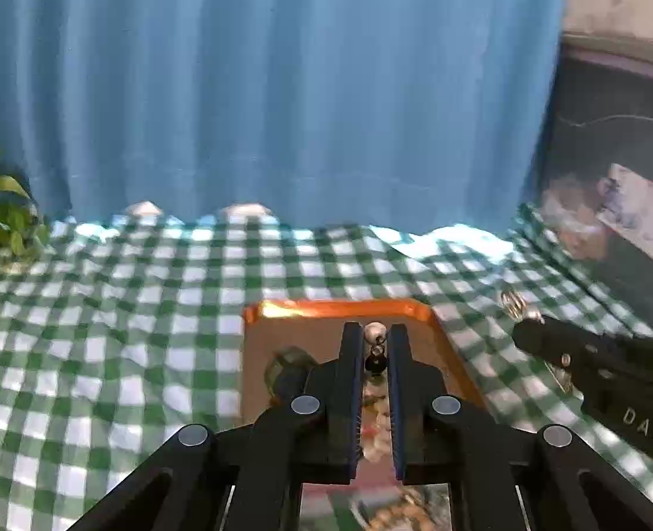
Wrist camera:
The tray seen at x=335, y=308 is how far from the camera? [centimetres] ~47.8 cm
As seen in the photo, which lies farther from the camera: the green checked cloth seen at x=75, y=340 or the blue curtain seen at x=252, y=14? the blue curtain
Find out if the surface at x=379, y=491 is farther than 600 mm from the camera no
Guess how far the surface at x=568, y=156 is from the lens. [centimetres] ~57.1 cm
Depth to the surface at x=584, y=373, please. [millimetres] ~126 mm
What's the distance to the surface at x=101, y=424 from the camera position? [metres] ~0.289 m
